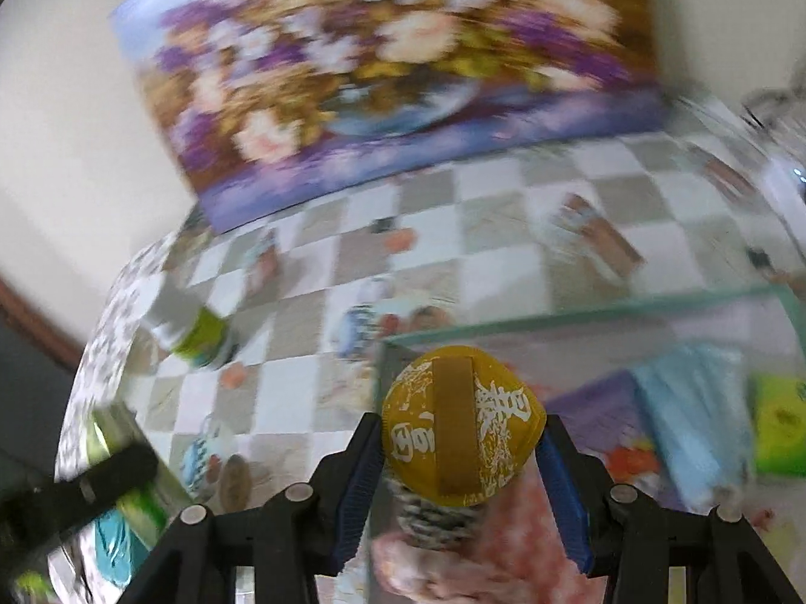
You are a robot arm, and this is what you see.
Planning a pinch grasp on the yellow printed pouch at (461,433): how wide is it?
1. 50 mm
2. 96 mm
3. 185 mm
1. 50 mm
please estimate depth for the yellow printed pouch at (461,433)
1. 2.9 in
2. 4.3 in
2. 4.3 in
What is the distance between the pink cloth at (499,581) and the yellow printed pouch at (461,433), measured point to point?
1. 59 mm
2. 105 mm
2. 105 mm
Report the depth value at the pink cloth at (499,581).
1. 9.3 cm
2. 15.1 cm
2. 15.1 cm
